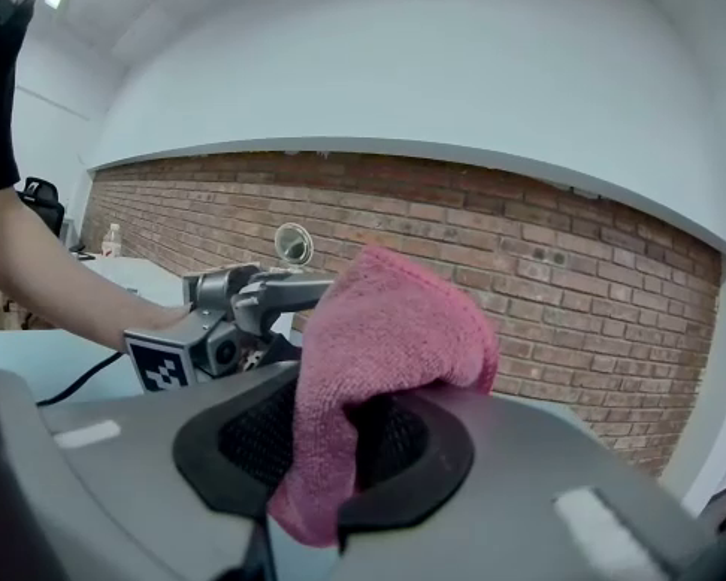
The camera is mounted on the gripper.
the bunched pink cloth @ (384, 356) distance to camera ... 78 millimetres.
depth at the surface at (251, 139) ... 676 millimetres.
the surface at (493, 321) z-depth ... 651 millimetres.
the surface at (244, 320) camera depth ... 170 millimetres.
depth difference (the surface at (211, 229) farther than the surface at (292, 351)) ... 686 millimetres.
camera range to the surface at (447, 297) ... 95 millimetres.
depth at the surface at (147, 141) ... 897 millimetres.
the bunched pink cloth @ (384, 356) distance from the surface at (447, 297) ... 37 millimetres.
